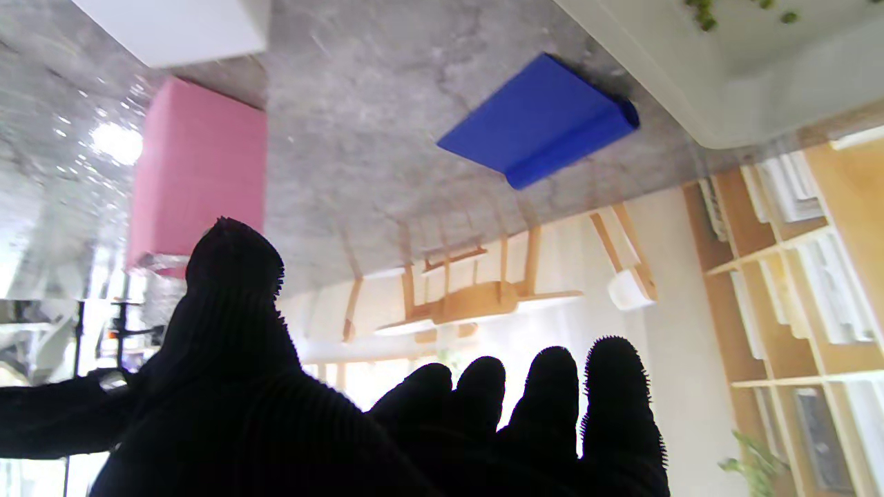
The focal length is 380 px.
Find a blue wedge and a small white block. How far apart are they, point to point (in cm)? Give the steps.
Blue wedge: at (545, 120), depth ≈ 27.5 cm
Small white block: at (173, 28), depth ≈ 14.8 cm
Difference across the image ≈ 18.6 cm
Depth difference = 27.5 − 14.8 = 12.7 cm
Straight-line distance = √(difference across the image² + depth difference²) = √(18.6² + 12.7²) = 22.5 cm
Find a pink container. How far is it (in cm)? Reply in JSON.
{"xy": [201, 166], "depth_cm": 21.1}
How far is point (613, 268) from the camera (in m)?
0.467
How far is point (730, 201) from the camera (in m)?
0.405
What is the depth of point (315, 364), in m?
0.824
